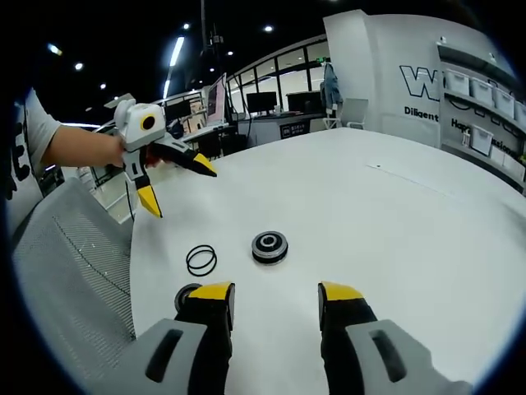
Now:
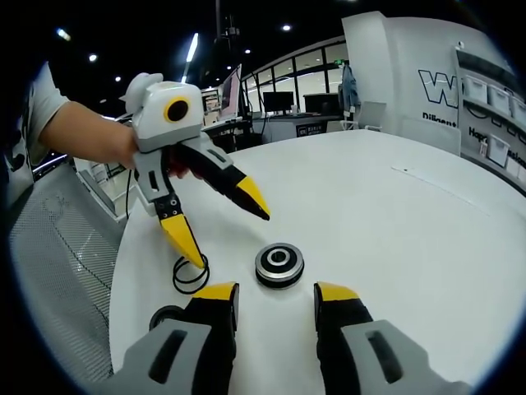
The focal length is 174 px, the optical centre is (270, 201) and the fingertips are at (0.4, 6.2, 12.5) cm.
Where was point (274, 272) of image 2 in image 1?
[266, 251]
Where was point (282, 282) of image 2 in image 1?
[272, 258]
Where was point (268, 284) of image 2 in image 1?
[261, 260]
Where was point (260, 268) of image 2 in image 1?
[256, 249]
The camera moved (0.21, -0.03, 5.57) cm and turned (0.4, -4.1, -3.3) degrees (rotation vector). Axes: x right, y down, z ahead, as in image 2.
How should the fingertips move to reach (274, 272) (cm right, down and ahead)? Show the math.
Same point in image 1: (266, 251)
Lens distortion: too large to triangulate
Depth ≈ 13.2 cm
Right of the camera ≈ 0.3 cm
Down from the camera ≈ 5.7 cm
Offset = (right, down, depth) − fingertips = (0.3, 5.7, 13.2) − (0.4, 6.2, 12.5) = (-0.1, -0.5, 0.7) cm
Between the fingers? maybe
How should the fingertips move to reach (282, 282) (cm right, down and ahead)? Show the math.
Same point in image 1: (272, 258)
Lens distortion: too large to triangulate
Depth ≈ 12.8 cm
Right of the camera ≈ 1.0 cm
Down from the camera ≈ 6.4 cm
Offset = (right, down, depth) − fingertips = (1.0, 6.4, 12.8) − (0.4, 6.2, 12.5) = (0.6, 0.2, 0.3) cm
Between the fingers? yes
